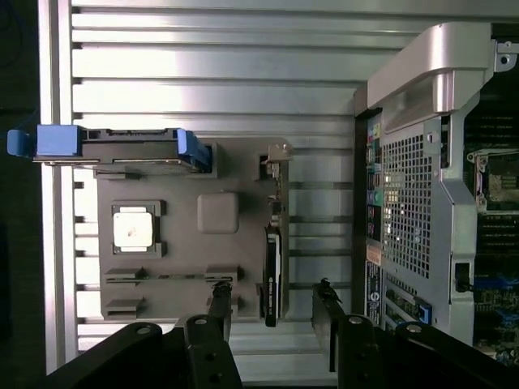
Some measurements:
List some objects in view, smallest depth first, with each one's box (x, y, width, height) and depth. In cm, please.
1. silver computer case: [354, 23, 163, 321], 25.1 cm
2. silver CPU chip: [114, 207, 40, 45], 34.7 cm
3. gray motherboard mockup: [97, 138, 193, 187], 36.5 cm

